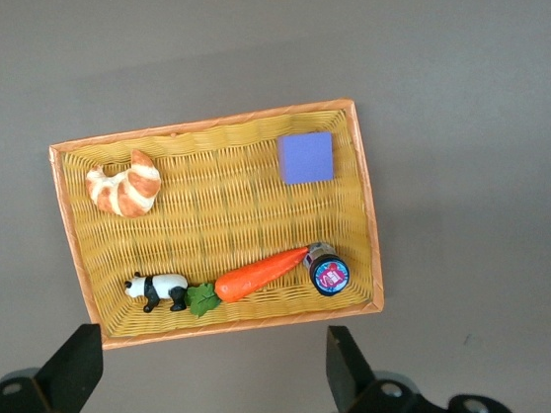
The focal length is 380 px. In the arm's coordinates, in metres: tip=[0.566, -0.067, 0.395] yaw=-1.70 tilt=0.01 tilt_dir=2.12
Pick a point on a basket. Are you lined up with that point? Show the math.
Basket: at (225, 213)
Where the gripper would land: (234, 220)
Offset right in the picture ≈ -0.012 m
Offset up in the picture ≈ 0.010 m
Picture right, in the arm's axes = (cos(yaw), sin(yaw)) = (cos(-1.70), sin(-1.70)) = (-0.129, -0.992)
Picture up, in the arm's axes = (-sin(yaw), cos(yaw)) = (0.992, -0.129)
Move = offset right × picture right + offset up × picture up = -0.012 × (-0.129, -0.992) + 0.010 × (0.992, -0.129) = (0.011, 0.011) m
Target = tip + move = (0.566, -0.067) + (0.011, 0.011) = (0.577, -0.056) m
Length of the move = √(0.011² + 0.011²) = 0.016 m
Lined up (within 0.02 m)? 0.016 < 0.02, so yes
